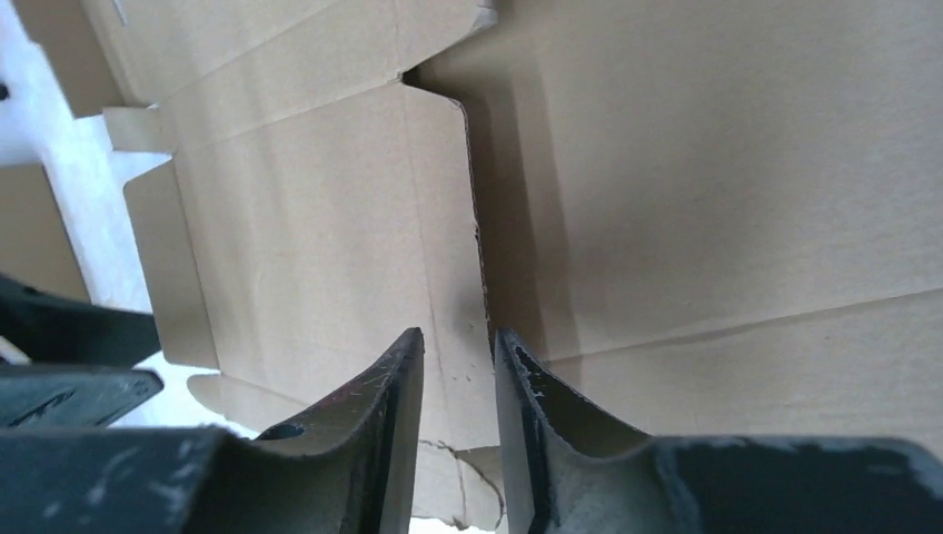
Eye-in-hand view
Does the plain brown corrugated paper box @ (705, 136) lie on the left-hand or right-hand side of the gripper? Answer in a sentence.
To grasp the plain brown corrugated paper box @ (705, 136), the jaws have to slide right.

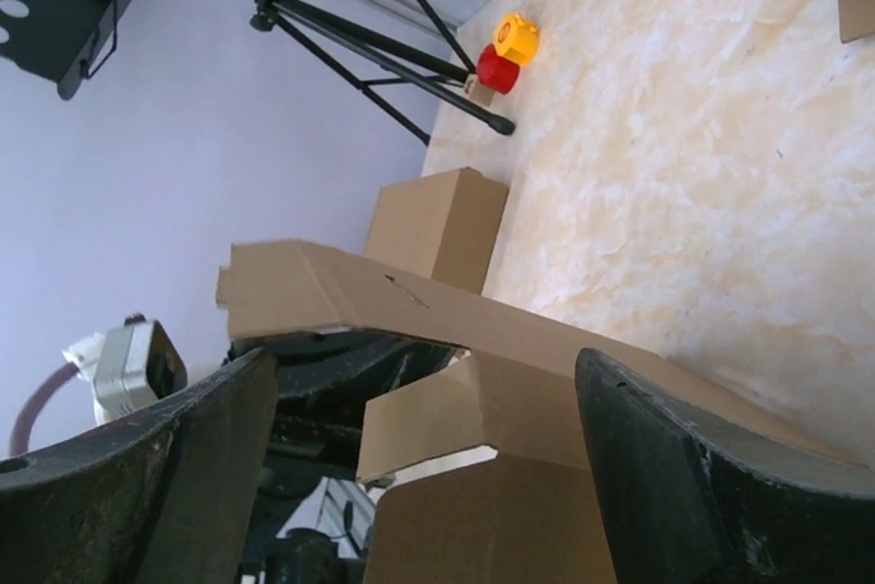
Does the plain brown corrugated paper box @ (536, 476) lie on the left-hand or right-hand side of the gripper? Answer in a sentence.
To grasp the plain brown corrugated paper box @ (536, 476), the jaws have to slide right.

